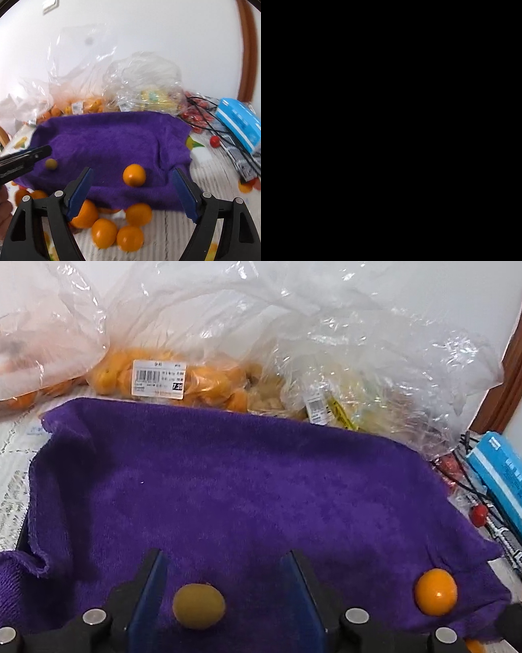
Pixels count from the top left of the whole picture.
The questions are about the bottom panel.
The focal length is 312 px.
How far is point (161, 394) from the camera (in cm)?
29.6
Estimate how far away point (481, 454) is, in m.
0.33
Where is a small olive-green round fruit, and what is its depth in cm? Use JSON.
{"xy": [199, 605], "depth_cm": 14.1}
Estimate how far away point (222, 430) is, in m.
0.26
